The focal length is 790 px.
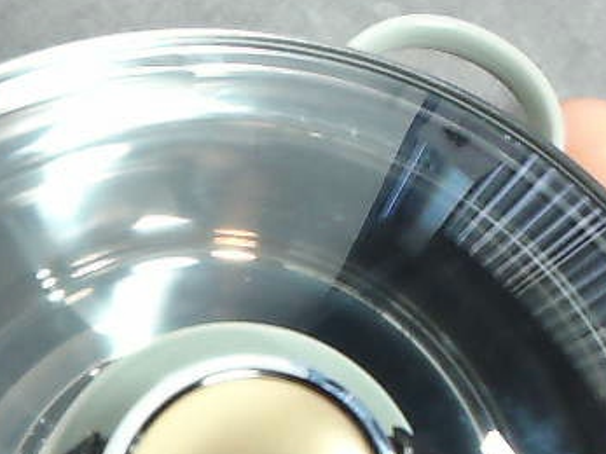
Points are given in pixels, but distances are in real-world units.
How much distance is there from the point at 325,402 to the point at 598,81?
1.067ft

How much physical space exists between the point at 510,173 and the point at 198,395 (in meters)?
0.119

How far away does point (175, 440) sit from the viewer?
0.108 meters

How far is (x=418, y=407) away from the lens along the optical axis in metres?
0.217

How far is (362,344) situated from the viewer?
0.218 meters

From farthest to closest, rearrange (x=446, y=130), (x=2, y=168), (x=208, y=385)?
(x=446, y=130)
(x=2, y=168)
(x=208, y=385)

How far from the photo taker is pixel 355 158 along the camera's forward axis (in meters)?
0.209

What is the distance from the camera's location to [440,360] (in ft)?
0.714

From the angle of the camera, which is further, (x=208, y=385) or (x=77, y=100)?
(x=77, y=100)

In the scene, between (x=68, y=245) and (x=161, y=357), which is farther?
(x=68, y=245)

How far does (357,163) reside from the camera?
0.209 meters

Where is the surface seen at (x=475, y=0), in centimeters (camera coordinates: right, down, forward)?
(8.2, -10.8, 40.0)

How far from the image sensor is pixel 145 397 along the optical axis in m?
0.114

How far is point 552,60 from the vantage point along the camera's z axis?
394mm

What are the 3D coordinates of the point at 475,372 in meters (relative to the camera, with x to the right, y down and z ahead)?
(0.047, 0.039, 0.215)

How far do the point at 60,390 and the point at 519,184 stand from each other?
5.10 inches

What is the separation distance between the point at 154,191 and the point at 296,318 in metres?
0.052

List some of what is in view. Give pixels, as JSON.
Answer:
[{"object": "glass lid", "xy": [199, 316]}]
